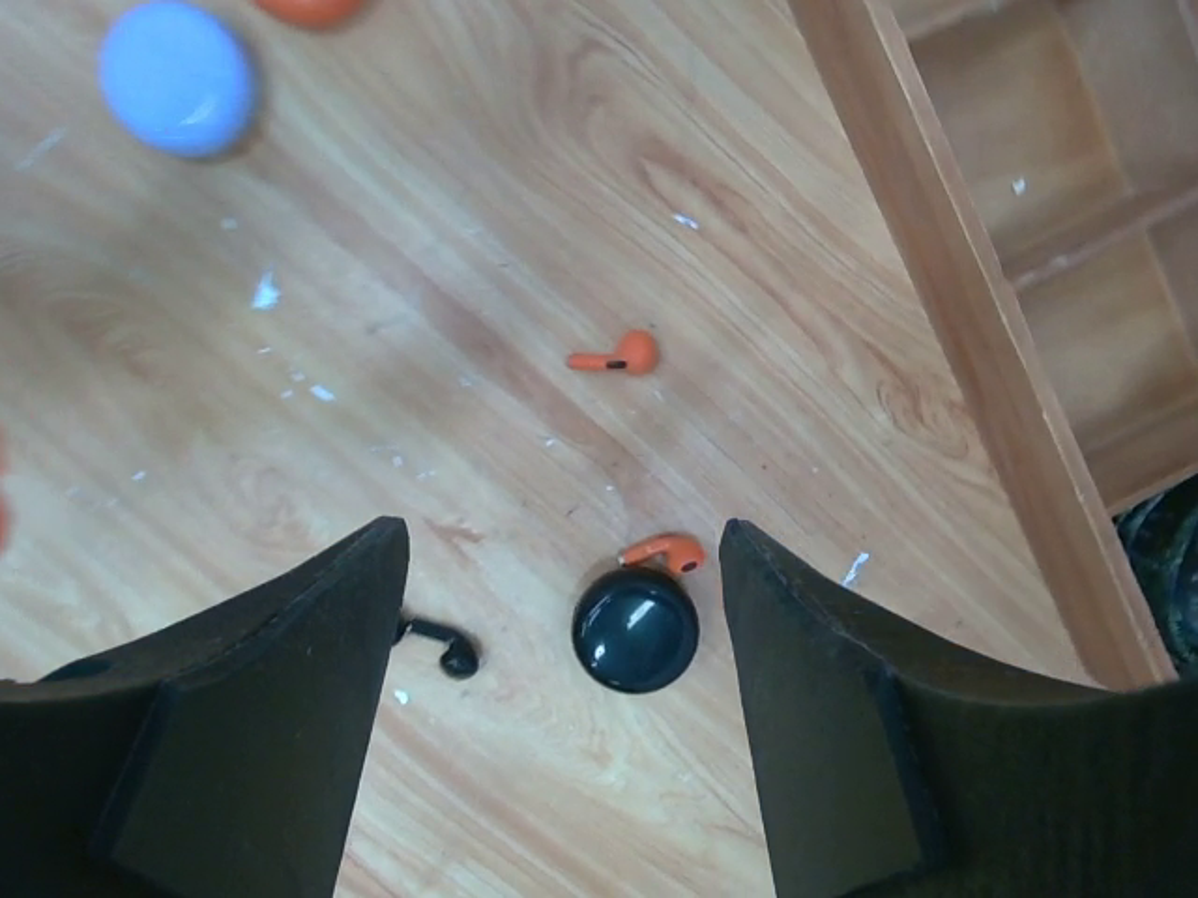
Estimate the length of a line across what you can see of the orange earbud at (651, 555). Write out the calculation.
Physical size ≈ 3.3 cm
Opposite edges: (620, 555), (704, 555)
Apparent size = 704 − 620 = 84 px
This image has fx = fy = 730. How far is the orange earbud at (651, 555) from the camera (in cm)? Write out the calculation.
Distance = focal length × physical size ÷ apparent size = 730 × 3.3 ÷ 84 = 28.7 cm
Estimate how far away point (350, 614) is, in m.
0.116
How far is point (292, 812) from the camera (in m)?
0.094
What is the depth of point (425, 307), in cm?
27.5
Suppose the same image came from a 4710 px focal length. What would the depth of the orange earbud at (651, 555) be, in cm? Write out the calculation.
Distance = focal length × physical size ÷ apparent size = 4710 × 3.3 ÷ 84 = 185.0 cm
